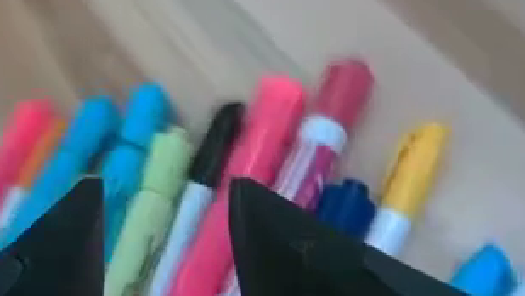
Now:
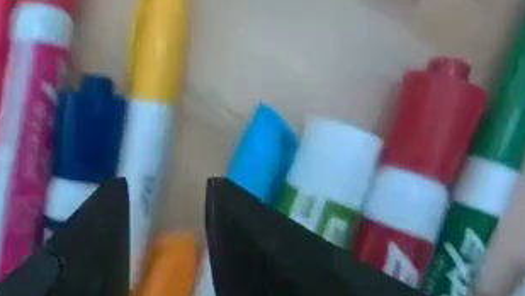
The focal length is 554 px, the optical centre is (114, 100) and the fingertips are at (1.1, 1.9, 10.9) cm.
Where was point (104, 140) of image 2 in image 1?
[353, 229]
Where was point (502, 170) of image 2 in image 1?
out of view
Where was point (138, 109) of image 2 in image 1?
[384, 216]
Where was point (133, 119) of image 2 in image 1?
[378, 222]
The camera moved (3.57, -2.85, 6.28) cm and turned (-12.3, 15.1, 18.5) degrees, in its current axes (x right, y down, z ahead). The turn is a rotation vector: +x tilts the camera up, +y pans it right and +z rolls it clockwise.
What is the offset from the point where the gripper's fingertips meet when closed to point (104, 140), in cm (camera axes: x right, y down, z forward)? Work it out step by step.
Match in image 1: (353, 229)
Lens distortion: small
With the camera's turn undone = (353, 229) rotated by (12.3, -15.1, -18.5) degrees = (201, 52)
Shift in x = 201 - 104 = 97 px
Pixels from centre = 201 - 114 = 87 px
Depth = (focal length × move right - pixels from centre × move ahead) / shift = (554 × 3.57 - 87 × 6.28) / 97 = (1977.78 - 546.36) / 97 = 1431.42 / 97 = 14.8 cm
Right of the camera = (x - centre x) × depth / focal length = (104 - 114) × 14.8 / 554 = -0.3 cm
Down from the camera = (y - centre y) × depth / focal length = (140 - 100) × 14.8 / 554 = 1.1 cm
Offset = (right, down, depth) - fingertips = (-0.3, 1.1, 14.8) - (1.1, 1.9, 10.9) = (-1.4, -0.8, 3.9) cm
Is that point where the fingertips would close? no
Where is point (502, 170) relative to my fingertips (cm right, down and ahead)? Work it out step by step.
Match in image 1: out of view, so can't triangulate
Depth ≈ 12.6 cm
Right of the camera = (x - centre x) × depth / focal length = (502 - 114) × 12.6 / 554 = 8.8 cm
Down from the camera = (y - centre y) × depth / focal length = (170 - 100) × 12.6 / 554 = 1.6 cm
Offset = (right, down, depth) - fingertips = (8.8, 1.6, 12.6) - (1.1, 1.9, 10.9) = (7.7, -0.3, 1.7) cm
Is that point where the fingertips would close? no
